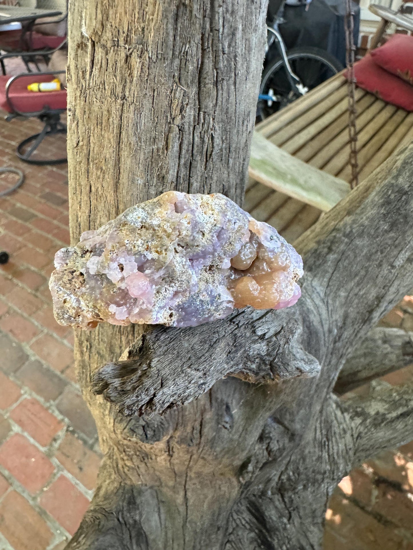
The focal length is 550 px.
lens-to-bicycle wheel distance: 3.4 m
